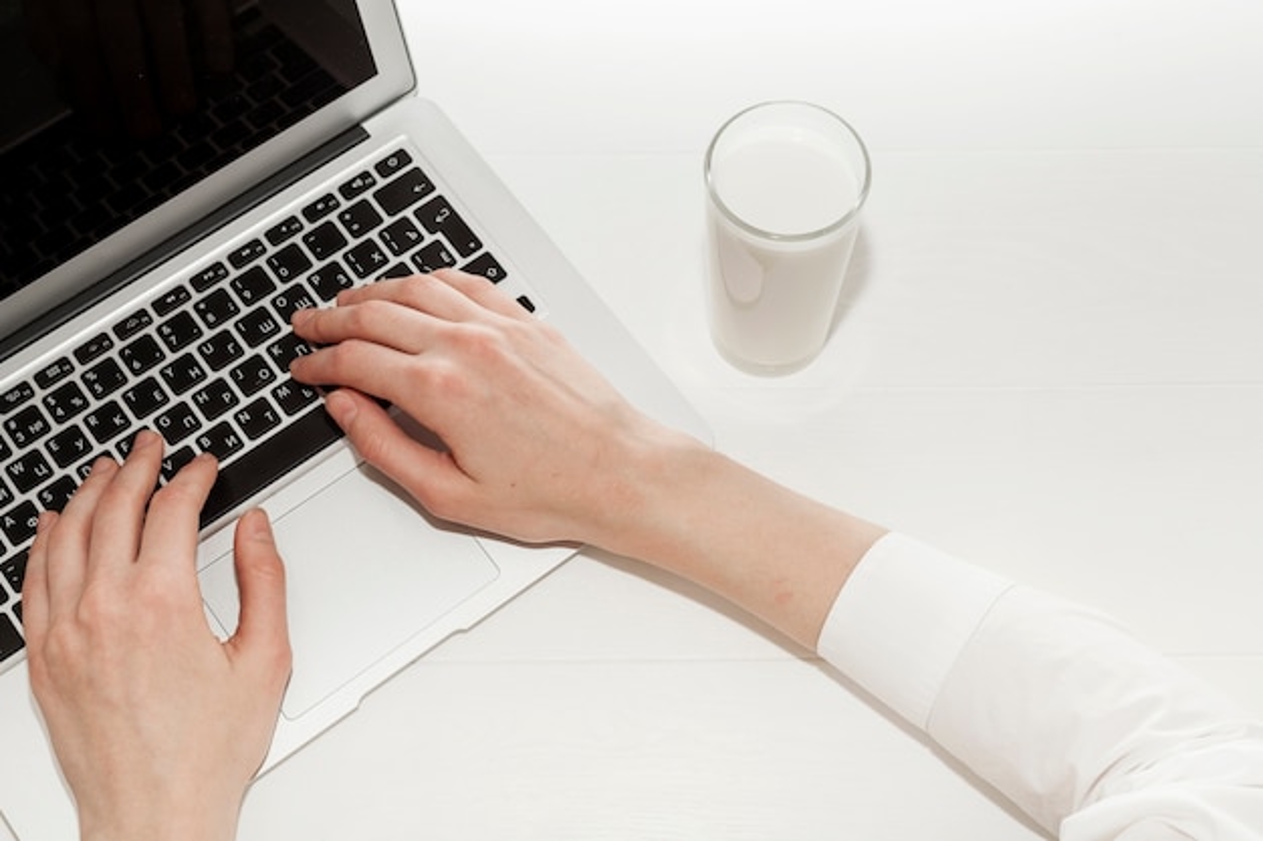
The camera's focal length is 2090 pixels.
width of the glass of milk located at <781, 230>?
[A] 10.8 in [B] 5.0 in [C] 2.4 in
C
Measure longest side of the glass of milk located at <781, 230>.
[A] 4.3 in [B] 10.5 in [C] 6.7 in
A
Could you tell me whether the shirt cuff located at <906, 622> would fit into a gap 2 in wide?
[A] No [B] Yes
A
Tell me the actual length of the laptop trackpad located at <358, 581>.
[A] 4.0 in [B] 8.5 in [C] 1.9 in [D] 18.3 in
A
